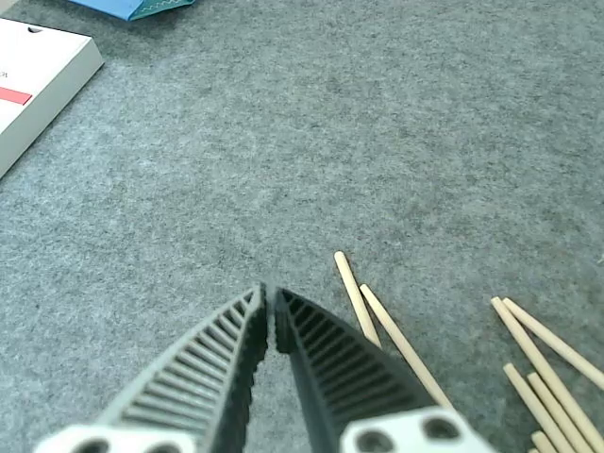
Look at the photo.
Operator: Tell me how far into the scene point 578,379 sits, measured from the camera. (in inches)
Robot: Approximately 7.6 in
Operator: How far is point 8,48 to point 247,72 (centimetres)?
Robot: Approximately 17.8 cm
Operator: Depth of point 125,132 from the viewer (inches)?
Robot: Approximately 11.6 in
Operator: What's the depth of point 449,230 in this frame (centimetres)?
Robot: Approximately 23.6 cm
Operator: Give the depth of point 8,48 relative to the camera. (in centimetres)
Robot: Approximately 31.5 cm
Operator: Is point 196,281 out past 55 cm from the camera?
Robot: No
